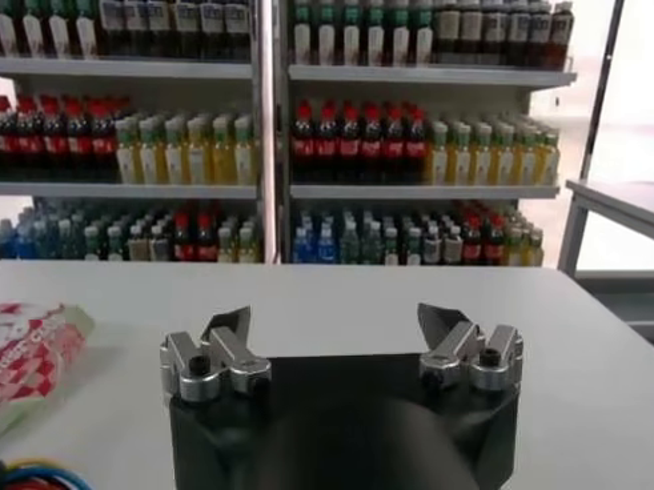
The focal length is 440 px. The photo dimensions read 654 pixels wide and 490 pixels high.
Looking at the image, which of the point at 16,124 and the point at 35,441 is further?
the point at 16,124

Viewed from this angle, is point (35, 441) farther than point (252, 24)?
No

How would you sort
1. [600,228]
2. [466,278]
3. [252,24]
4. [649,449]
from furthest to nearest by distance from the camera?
[600,228]
[252,24]
[466,278]
[649,449]

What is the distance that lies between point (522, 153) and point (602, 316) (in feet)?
3.26

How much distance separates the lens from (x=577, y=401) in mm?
361

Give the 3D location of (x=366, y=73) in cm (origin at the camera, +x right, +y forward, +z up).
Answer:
(12.0, 129.7, 51.0)

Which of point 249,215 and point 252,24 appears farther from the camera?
point 249,215

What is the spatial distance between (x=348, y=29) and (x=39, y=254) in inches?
47.38

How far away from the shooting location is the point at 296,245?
1.44 metres

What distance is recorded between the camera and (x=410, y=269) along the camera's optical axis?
618 mm

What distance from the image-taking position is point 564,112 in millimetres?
1628

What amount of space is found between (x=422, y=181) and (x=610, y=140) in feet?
3.53

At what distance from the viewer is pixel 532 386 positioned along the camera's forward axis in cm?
38.0

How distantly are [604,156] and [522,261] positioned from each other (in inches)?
34.08

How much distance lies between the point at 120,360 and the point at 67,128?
1.18 metres

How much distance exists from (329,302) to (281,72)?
91.7cm

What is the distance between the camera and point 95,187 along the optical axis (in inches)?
54.27

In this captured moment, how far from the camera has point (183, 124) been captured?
4.570ft

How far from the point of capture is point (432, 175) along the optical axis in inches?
54.56

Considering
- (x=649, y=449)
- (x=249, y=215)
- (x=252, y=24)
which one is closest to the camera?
(x=649, y=449)

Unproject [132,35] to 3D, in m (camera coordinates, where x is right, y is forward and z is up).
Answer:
(-0.565, 1.288, 0.610)

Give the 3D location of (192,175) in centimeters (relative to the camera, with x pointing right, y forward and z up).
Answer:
(-42.3, 139.2, 22.0)

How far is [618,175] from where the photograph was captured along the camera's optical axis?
1.92 m
